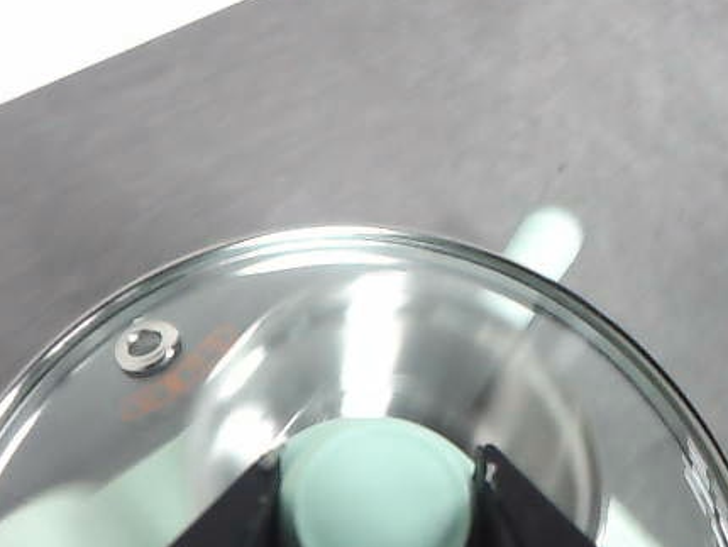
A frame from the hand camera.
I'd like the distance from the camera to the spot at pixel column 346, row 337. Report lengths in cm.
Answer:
approx. 18.3cm
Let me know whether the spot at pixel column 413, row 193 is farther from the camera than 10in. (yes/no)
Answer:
yes
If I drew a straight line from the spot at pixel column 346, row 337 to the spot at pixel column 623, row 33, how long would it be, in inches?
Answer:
approx. 21.9in
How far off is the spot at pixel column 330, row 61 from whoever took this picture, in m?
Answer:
approx. 0.601m
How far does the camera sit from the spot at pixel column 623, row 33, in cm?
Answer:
approx. 64.6cm
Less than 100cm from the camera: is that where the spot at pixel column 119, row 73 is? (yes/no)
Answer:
yes
